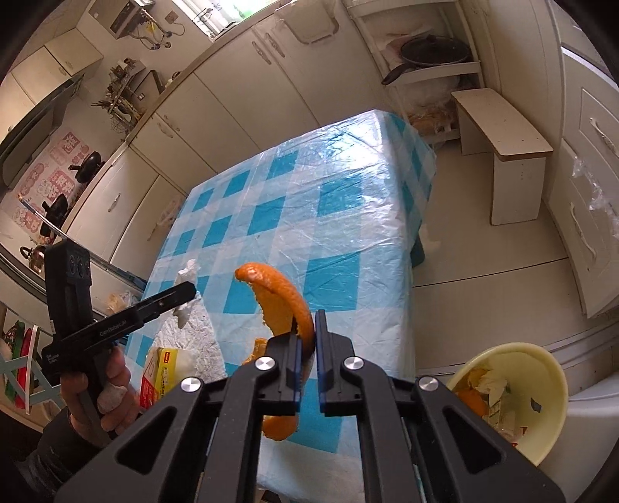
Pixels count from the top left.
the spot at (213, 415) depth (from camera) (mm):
62
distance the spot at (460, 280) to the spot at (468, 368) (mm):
357
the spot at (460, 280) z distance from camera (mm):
531
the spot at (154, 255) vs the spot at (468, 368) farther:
spot at (154, 255)
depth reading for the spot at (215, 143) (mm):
1172
